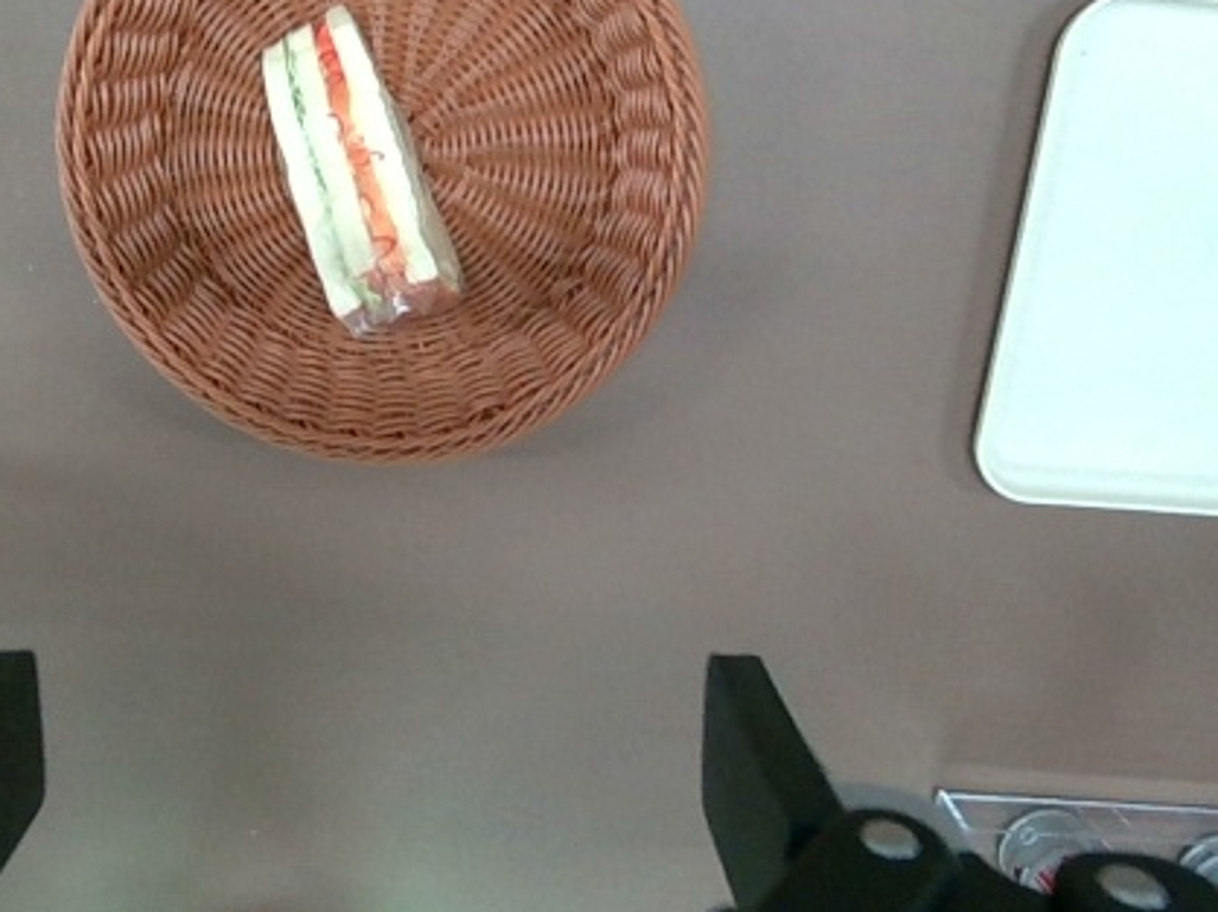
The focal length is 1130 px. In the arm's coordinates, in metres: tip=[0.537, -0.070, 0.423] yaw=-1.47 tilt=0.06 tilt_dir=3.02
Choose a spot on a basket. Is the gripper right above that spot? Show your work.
Basket: at (546, 150)
Spot straight below the gripper: (440, 272)
Offset right in the picture ≈ 0.049 m
Offset up in the picture ≈ 0.040 m
Picture right, in the arm's axes = (cos(yaw), sin(yaw)) = (cos(-1.47), sin(-1.47)) = (0.101, -0.995)
Picture up, in the arm's axes = (-sin(yaw), cos(yaw)) = (0.995, 0.101)
Move = offset right × picture right + offset up × picture up = 0.049 × (0.101, -0.995) + 0.040 × (0.995, 0.101) = (0.045, -0.045) m
Target = tip + move = (0.537, -0.070) + (0.045, -0.045) = (0.582, -0.115) m
Length of the move = √(0.045² + (-0.045)²) = 0.064 m
Lined up (within 0.02 m)? 0.064 ≥ 0.02, so no
